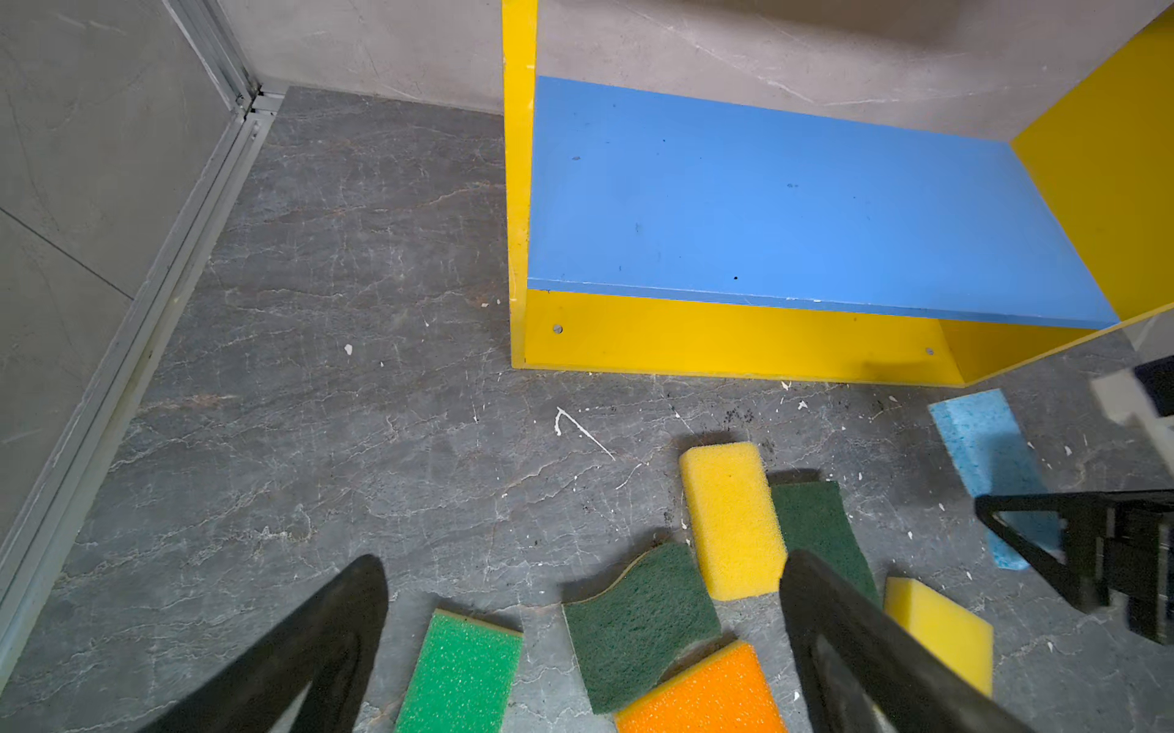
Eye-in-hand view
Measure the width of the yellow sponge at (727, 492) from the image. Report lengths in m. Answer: 0.073
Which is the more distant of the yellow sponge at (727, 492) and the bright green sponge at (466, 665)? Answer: yellow sponge
